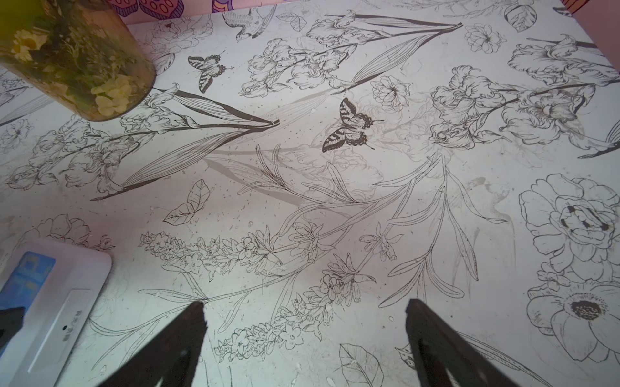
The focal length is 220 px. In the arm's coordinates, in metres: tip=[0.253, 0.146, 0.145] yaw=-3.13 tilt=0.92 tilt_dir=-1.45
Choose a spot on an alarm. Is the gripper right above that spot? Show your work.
Alarm: pixel (50, 302)
Going straight down, the gripper lands at: (323, 308)
Offset right in the image ≈ -0.254 m
Offset up in the image ≈ 0.002 m
Image right, in the arm's axes = (cos(yaw), sin(yaw)) = (cos(-3.13), sin(-3.13)) = (-1.000, -0.012)
Image up, in the arm's axes = (-sin(yaw), cos(yaw)) = (0.012, -1.000)
Move = offset right * image right + offset up * image up = -0.254 * (-1.000, -0.012) + 0.002 * (0.012, -1.000) = (0.254, 0.001) m
Goal = tip + move = (0.253, 0.146) + (0.254, 0.001) = (0.507, 0.147) m
Distance to move = sqrt(0.254^2 + 0.001^2) = 0.254 m
Lined up (within 0.02 m)? 0.254 >= 0.02, so no
